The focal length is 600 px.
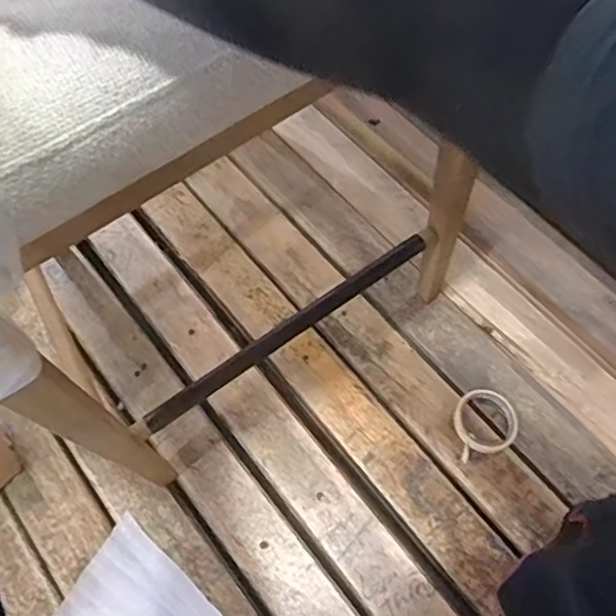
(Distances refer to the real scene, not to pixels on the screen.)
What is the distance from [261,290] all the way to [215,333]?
105 mm

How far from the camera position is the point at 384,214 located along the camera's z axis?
1033 millimetres

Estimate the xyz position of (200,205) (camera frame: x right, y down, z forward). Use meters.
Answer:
(-0.187, -0.178, 1.040)

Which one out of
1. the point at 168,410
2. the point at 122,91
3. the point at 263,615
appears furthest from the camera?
the point at 263,615

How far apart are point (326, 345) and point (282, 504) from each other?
24.7 cm

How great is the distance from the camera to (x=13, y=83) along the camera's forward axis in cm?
30.1

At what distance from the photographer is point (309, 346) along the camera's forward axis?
0.94 meters

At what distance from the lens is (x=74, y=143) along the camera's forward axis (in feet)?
1.02

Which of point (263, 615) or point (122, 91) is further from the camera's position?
point (263, 615)

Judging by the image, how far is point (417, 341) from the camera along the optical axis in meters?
0.93

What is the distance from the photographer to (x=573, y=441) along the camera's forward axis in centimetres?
86.3

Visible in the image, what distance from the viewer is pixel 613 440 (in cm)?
85.8

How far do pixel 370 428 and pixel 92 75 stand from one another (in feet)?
2.23

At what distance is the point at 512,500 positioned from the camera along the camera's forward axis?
2.690 ft

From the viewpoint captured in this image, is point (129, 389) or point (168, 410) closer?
point (168, 410)

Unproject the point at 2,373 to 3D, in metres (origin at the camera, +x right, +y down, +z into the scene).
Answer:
(-0.219, 0.047, 0.428)

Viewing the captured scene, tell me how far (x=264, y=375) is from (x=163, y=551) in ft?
0.92

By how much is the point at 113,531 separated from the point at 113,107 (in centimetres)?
70.7

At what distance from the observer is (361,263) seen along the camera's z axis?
1.00 m

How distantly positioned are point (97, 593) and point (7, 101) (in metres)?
0.72

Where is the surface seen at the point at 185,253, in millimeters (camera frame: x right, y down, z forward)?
(-208, -93, 1015)

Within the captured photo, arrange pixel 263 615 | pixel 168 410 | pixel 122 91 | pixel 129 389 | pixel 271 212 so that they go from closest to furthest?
pixel 122 91 < pixel 168 410 < pixel 263 615 < pixel 129 389 < pixel 271 212
